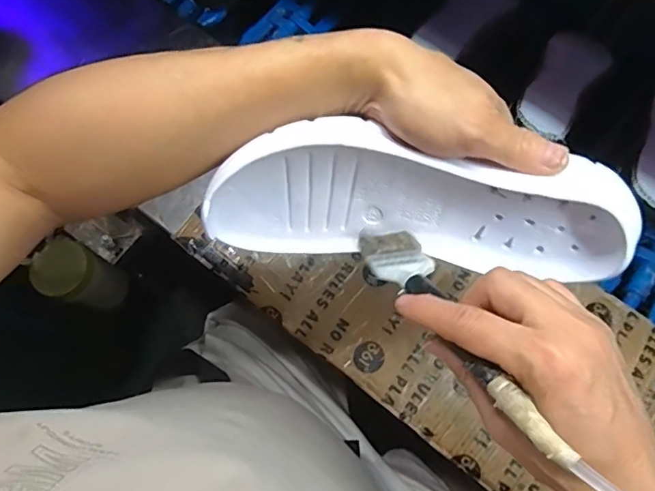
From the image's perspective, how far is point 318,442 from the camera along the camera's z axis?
1.597 ft

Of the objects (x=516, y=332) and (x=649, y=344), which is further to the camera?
(x=649, y=344)

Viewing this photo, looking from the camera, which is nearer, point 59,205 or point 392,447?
point 59,205

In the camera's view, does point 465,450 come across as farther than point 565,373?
Yes

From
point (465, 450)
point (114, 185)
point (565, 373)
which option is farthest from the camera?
point (465, 450)

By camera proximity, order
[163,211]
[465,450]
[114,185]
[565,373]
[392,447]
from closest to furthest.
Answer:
[565,373]
[114,185]
[465,450]
[163,211]
[392,447]

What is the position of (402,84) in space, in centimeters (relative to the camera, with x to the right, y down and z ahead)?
(4.2, -9.1, 28.8)

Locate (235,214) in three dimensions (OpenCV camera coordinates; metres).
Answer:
(-0.063, -0.021, 0.348)

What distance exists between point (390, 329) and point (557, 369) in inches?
13.01

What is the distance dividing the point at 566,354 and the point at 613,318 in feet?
1.270

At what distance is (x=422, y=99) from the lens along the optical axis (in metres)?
0.284

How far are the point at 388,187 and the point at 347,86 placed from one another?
0.073 metres

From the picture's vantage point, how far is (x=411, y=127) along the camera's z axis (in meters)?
0.294

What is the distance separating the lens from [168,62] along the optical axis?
0.993ft

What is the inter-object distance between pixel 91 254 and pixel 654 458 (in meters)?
0.621

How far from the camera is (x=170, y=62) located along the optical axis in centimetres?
30.3

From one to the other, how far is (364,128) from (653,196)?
1.294 ft

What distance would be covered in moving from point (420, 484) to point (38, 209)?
57.5 cm

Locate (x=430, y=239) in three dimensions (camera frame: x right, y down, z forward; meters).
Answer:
(0.072, -0.005, 0.356)

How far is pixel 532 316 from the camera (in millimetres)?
262

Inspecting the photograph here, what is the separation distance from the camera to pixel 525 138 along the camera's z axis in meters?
0.295

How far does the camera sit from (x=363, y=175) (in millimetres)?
338

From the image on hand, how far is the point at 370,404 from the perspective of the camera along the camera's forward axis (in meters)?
0.734
